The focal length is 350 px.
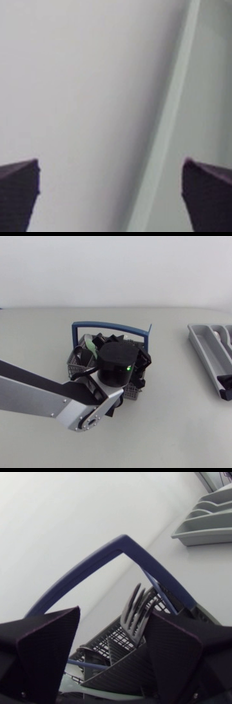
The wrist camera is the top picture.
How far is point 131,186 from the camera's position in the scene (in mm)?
247

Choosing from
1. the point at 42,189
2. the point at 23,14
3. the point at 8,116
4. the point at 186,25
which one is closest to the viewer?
the point at 42,189

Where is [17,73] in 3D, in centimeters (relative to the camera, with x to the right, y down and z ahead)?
(-8.0, -3.4, 27.7)

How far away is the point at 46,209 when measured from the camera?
0.224 meters

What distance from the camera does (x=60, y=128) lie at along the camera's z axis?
0.850ft

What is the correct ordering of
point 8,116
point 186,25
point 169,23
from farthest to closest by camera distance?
point 169,23
point 186,25
point 8,116

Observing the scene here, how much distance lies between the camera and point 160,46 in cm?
33.0

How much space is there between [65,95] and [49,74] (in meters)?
0.024

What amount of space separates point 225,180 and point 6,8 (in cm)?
28.7

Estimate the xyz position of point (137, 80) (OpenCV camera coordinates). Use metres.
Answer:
(0.019, -0.030, 0.302)

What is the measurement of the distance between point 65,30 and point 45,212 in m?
0.171

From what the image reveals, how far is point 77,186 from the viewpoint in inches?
9.38

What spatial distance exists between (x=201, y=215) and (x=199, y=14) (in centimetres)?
31.0

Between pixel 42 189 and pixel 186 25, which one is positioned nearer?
pixel 42 189

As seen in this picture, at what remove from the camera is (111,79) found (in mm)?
296

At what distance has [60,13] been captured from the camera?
325 millimetres

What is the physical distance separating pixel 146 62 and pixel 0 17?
14.3 centimetres

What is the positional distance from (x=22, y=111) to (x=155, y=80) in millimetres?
120

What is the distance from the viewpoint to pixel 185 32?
0.271 m

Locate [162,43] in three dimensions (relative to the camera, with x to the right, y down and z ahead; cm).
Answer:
(4.5, -7.0, 33.4)

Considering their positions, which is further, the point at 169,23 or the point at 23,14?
the point at 169,23

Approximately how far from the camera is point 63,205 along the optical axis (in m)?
0.229

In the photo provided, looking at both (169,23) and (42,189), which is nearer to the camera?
(42,189)
